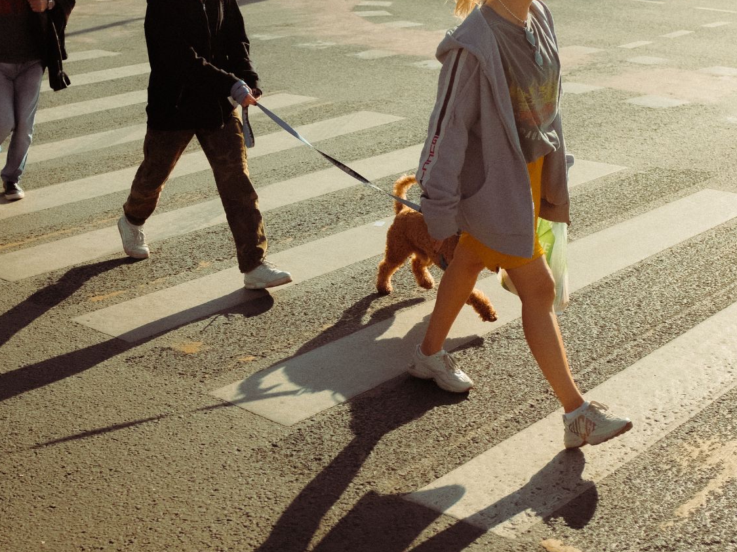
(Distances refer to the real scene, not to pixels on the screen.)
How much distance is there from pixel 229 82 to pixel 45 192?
2516 mm

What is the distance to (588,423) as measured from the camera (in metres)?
4.74

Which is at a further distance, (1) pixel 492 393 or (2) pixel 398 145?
(2) pixel 398 145

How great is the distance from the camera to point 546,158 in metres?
4.85

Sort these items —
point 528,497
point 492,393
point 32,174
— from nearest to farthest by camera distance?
1. point 528,497
2. point 492,393
3. point 32,174

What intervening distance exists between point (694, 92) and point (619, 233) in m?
4.62

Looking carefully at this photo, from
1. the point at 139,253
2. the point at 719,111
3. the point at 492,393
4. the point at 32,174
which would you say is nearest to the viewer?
the point at 492,393

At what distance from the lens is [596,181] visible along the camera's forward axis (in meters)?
8.69

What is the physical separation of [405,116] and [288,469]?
6.19 m

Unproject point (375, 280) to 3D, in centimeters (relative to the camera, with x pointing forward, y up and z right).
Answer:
(680, -2, 4)

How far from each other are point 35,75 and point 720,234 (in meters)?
4.44

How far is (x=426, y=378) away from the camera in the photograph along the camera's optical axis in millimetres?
5422

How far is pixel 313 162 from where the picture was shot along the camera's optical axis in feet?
30.1

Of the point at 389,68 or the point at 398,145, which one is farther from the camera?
the point at 389,68

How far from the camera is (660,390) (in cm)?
540

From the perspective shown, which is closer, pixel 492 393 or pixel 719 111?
pixel 492 393

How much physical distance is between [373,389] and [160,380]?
937 mm

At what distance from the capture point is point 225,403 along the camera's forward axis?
17.2 feet

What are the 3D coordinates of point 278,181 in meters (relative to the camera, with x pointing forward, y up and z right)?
(8.70, 0.67, -0.63)

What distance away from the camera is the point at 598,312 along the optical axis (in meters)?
6.34

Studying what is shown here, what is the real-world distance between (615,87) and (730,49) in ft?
9.46

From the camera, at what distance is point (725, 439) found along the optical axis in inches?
195

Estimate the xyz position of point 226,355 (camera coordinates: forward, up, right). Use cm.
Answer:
(575, -37, -66)
